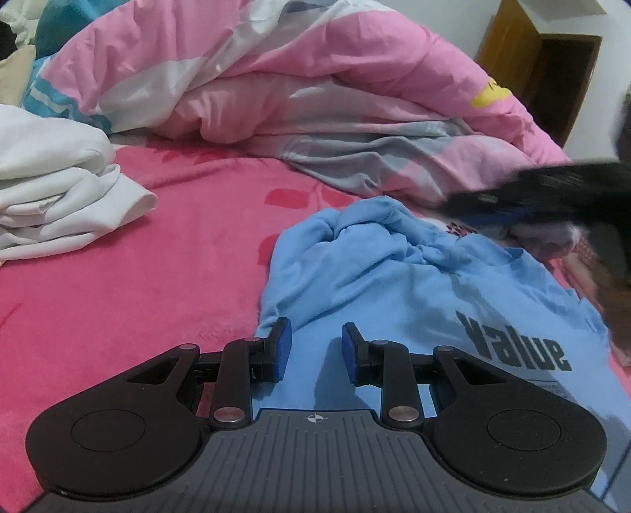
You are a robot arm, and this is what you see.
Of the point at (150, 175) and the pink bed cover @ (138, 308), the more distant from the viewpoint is the point at (150, 175).
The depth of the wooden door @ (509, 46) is 1.478 metres.
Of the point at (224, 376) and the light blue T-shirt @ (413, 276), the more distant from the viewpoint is the light blue T-shirt @ (413, 276).
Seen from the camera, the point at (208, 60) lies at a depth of 0.230 metres.
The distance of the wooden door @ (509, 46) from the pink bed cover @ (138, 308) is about 2.702 metres.
